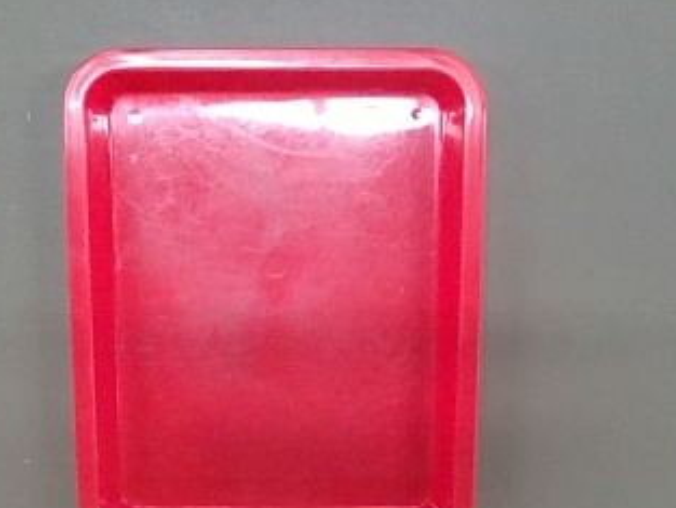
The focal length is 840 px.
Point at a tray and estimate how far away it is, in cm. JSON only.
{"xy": [275, 206], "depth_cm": 55.8}
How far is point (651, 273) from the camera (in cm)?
56.5
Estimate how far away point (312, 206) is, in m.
0.56
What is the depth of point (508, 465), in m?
0.58
